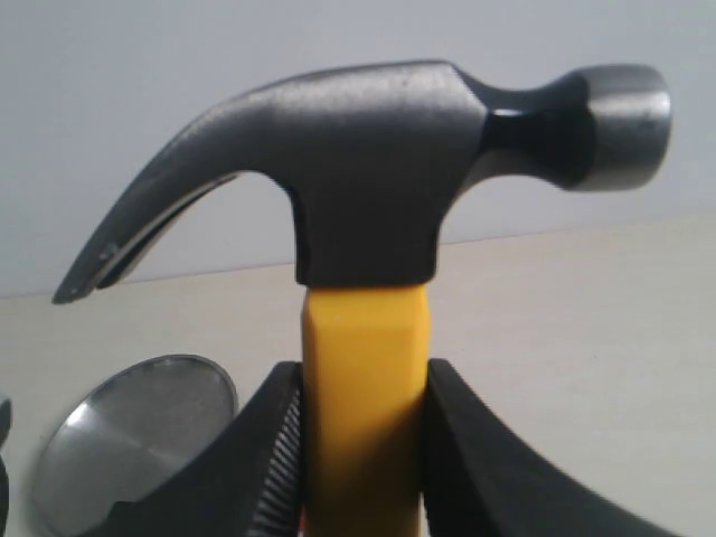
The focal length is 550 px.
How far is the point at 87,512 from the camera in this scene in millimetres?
516

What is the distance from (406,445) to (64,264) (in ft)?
2.659

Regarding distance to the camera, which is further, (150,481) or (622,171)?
(150,481)

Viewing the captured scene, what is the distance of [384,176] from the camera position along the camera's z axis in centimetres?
8.8

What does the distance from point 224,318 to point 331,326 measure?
62.4cm

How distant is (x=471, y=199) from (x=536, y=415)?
25.5 centimetres

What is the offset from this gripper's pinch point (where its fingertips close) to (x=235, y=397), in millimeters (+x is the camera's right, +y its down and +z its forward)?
(-126, 120, 446)

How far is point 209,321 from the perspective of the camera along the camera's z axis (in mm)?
693

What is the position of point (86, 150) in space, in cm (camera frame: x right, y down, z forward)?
(-31.8, -11.4, 65.6)

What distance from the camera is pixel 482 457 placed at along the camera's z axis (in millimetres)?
80

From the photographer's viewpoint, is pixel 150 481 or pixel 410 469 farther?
pixel 150 481

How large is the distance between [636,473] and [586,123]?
1.377ft

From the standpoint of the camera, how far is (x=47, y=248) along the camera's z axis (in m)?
0.774

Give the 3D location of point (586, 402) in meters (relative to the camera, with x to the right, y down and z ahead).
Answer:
(0.195, 0.131, 0.471)

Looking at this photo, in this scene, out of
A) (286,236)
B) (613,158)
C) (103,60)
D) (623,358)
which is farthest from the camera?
(286,236)

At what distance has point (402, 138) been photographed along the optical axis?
0.086 meters

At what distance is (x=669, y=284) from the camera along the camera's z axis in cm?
54.4

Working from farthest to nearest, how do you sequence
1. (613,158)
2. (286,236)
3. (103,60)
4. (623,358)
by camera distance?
(286,236) → (103,60) → (623,358) → (613,158)

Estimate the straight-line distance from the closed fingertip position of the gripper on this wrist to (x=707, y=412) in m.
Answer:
0.430

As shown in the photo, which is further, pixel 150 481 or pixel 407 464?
pixel 150 481

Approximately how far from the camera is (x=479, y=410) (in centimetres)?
9.4

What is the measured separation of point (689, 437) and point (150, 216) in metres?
0.465

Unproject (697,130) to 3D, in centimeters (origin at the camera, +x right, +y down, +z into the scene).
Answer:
(33.6, -11.5, 54.8)

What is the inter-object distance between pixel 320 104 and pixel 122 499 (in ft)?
1.809

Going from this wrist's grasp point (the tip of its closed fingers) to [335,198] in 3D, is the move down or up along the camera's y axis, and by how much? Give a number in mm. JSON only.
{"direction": "up", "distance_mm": 42}

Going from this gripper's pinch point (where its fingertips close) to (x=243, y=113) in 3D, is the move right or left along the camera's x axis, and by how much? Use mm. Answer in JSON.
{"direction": "left", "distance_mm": 19}

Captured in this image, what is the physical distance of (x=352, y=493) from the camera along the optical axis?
0.102m
